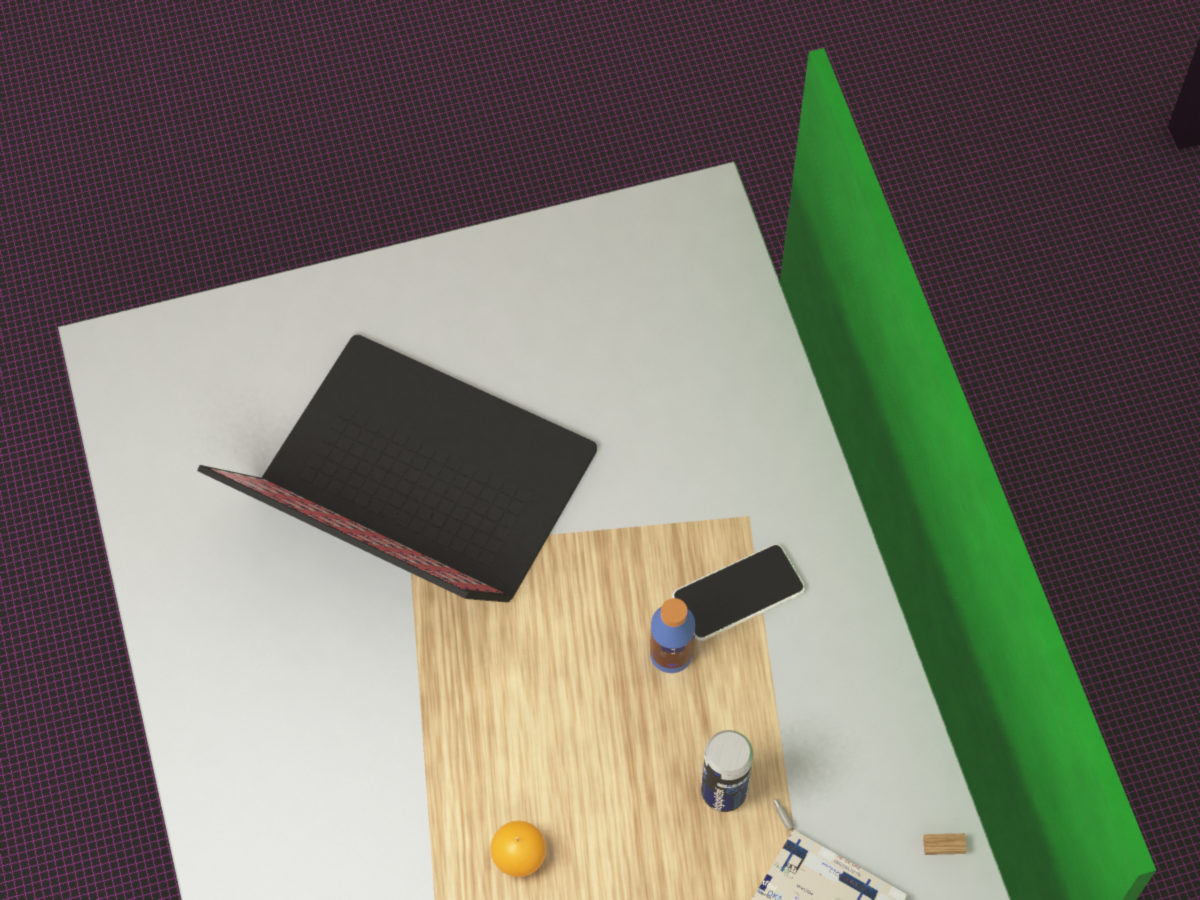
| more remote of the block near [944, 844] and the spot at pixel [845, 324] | the spot at pixel [845, 324] |
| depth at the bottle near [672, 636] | 2.77 meters |
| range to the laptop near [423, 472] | 2.97 meters |
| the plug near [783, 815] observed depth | 2.77 meters |
